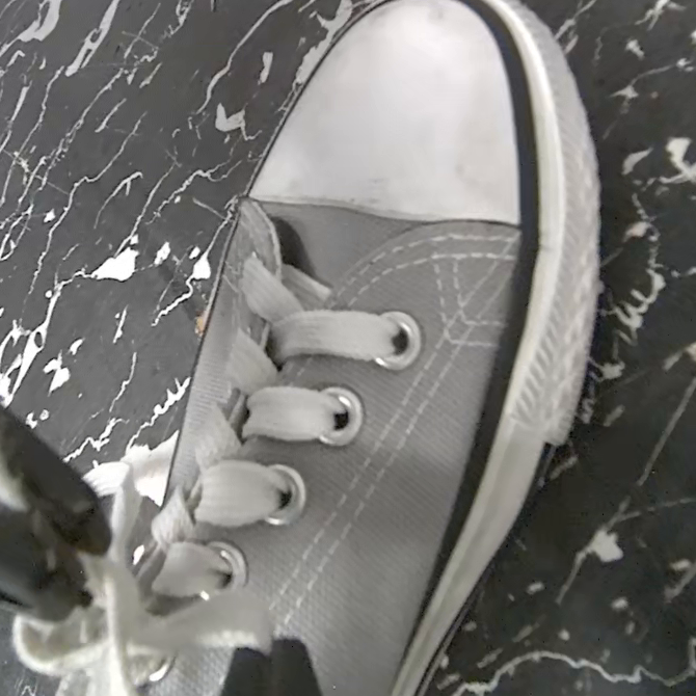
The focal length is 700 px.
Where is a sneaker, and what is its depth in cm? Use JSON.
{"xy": [381, 396], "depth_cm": 12.3}
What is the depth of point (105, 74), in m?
0.29
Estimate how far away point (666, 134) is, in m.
0.15
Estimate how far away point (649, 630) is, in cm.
12.6
